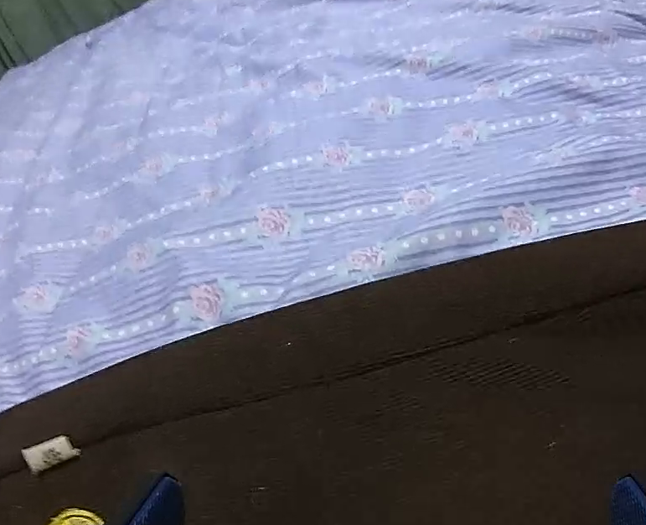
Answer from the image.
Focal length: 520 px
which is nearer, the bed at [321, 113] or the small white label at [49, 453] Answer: small white label
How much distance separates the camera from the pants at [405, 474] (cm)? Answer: 16.3
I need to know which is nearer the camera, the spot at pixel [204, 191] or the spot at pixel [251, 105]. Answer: spot at pixel [204, 191]
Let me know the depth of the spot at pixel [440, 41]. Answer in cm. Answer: 44.0
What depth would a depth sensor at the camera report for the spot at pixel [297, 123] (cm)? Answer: 37.5
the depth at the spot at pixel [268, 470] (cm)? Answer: 17.5
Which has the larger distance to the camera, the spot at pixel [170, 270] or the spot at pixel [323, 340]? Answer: spot at pixel [170, 270]
